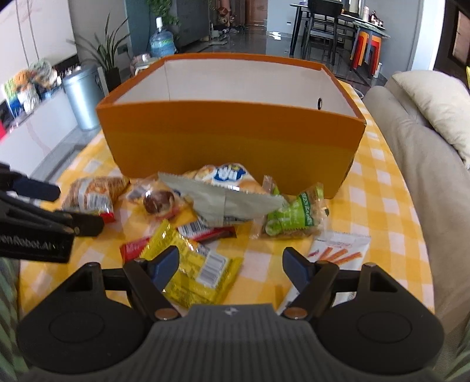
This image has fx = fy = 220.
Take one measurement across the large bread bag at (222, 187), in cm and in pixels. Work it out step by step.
Real size ≈ 5.8 cm
Opposite edges: (219, 166), (228, 226)
Apparent size = √((228 − 219)² + (226 − 166)²) = 61 px
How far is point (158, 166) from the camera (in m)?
0.268
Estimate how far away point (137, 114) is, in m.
0.211
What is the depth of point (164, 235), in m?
0.209
